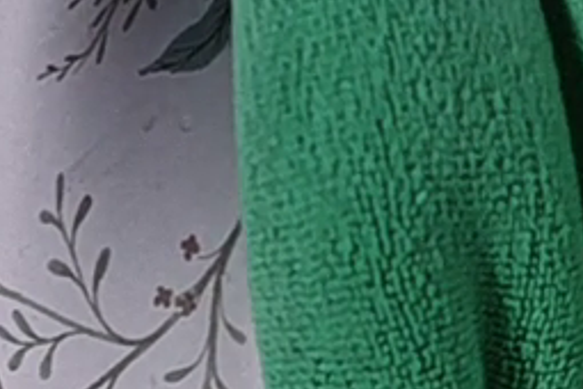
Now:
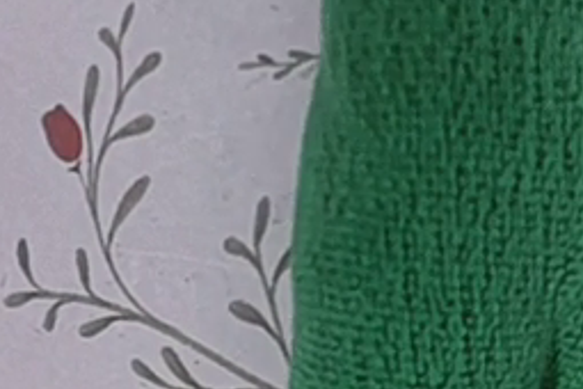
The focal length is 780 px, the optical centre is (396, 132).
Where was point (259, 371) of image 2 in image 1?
[72, 315]
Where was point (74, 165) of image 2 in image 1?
out of view
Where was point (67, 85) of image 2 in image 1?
out of view
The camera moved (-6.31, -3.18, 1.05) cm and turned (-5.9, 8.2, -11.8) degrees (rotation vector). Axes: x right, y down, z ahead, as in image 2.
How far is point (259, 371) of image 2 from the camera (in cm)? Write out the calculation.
Same point in image 1: (72, 315)
Lens distortion: too large to triangulate
Depth by eye ≈ 11.7 cm
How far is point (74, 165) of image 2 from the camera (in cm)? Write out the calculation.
Same point in image 1: out of view, so can't triangulate
Depth by eye ≈ 12.6 cm
